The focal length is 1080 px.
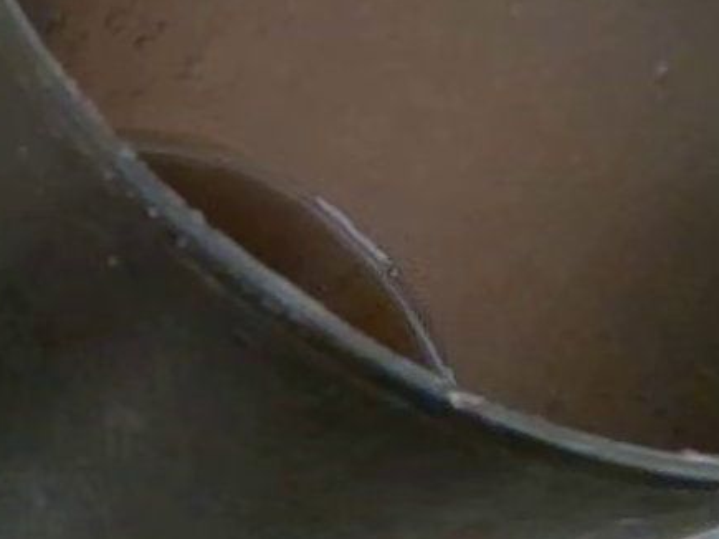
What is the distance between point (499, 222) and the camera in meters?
0.163

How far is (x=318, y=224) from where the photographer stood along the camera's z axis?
0.588ft

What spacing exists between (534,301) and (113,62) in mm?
68

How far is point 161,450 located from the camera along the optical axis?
64 mm

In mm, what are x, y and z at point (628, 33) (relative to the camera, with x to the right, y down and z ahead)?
(33, -30, 144)

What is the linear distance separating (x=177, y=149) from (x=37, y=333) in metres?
0.108

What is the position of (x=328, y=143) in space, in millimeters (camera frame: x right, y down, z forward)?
(-5, -20, 171)

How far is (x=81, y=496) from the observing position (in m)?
0.071

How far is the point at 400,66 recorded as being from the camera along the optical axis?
0.161 m

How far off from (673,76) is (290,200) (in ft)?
0.205

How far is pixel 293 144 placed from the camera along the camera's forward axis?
0.172m

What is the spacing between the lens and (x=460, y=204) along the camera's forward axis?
0.166 m

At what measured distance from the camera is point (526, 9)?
150 mm

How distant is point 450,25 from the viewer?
15.6 cm

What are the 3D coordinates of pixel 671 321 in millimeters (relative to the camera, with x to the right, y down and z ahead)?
(36, 6, 138)

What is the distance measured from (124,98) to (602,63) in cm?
6.7
